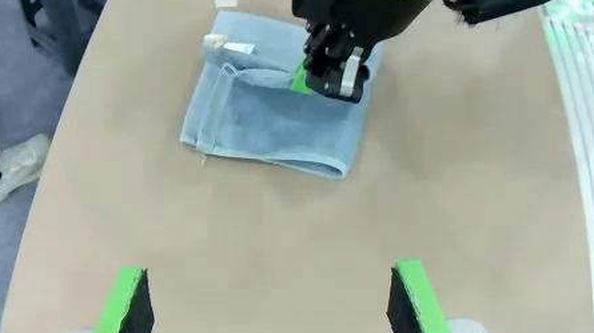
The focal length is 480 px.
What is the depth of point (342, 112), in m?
0.498
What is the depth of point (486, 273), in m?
0.436
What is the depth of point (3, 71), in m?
1.603
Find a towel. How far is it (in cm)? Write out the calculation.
Position in the image: (246, 112)
Edge pixels: (200, 77), (364, 117)
Size in the image = sqrt((364 - 200)^2 + (117 - 77)^2) = 169 px
Actual size: about 18.0 cm
Depth = focal length * actual size / size in the image = 480 * 18.0 / 169 = 51.1 cm
